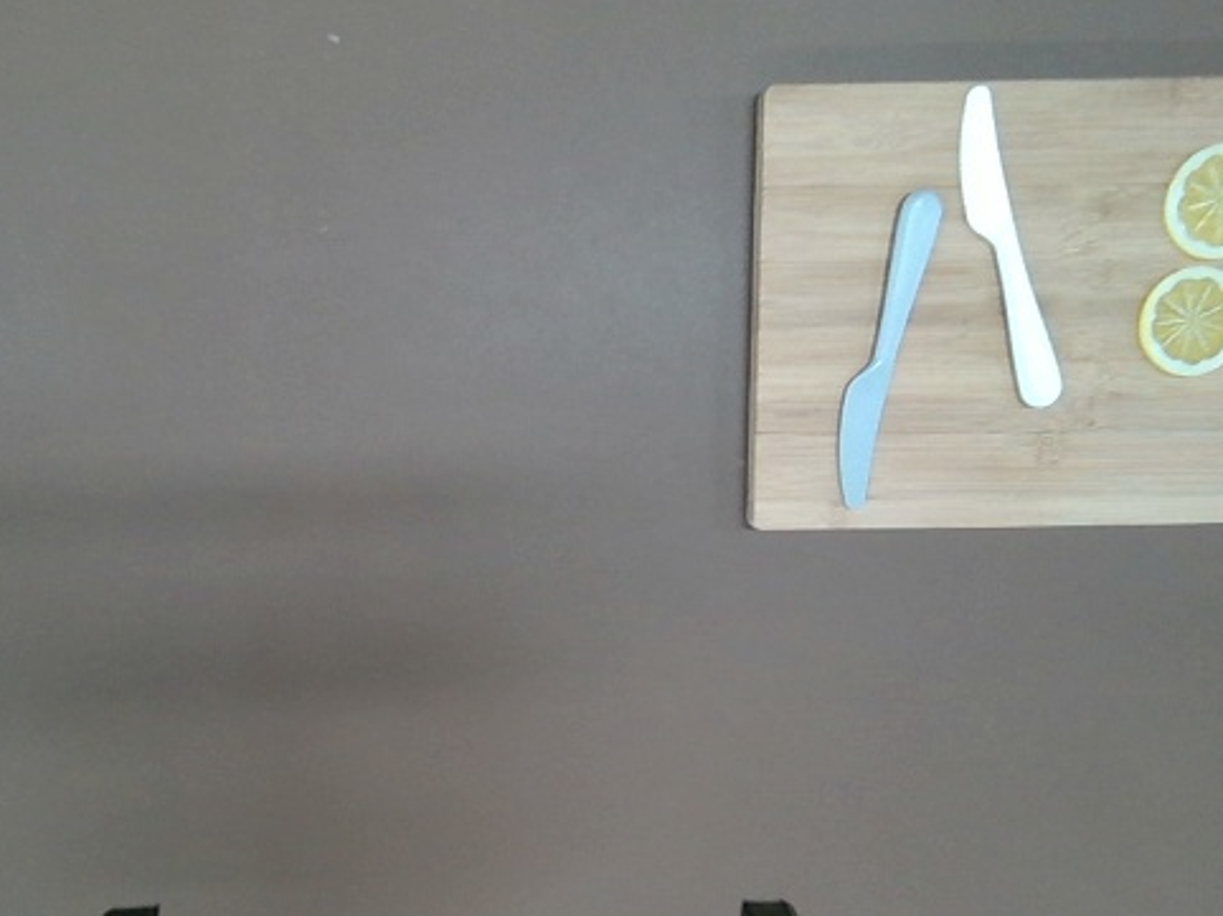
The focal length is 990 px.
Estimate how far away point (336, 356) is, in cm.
55.6
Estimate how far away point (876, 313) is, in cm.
53.8
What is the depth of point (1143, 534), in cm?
57.5
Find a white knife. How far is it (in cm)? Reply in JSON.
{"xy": [985, 201], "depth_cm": 52.6}
